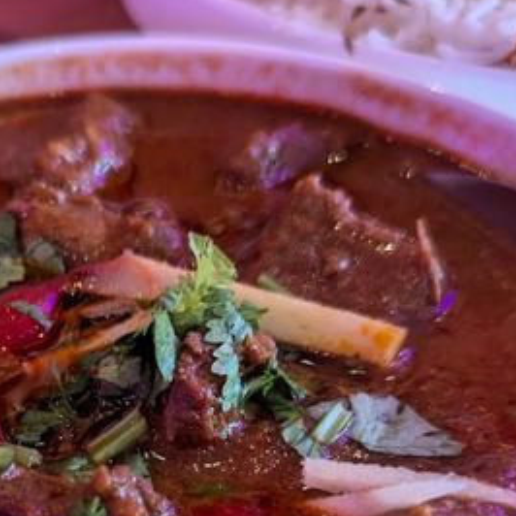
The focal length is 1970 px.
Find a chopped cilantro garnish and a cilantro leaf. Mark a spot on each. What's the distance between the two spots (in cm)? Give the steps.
Chopped cilantro garnish: pixel (363, 427), depth: about 31.4 cm
Cilantro leaf: pixel (204, 317), depth: about 31.1 cm
Difference in the image plane: about 3.1 cm
Depth difference = 31.4 - 31.1 = 0.3 cm
Straight-line distance = sqrt(difference in the image plane^2 + depth difference^2) = sqrt(3.1^2 + 0.3^2) = 3.1 cm
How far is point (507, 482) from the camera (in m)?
0.30
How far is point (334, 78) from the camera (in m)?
0.38
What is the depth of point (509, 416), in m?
0.32
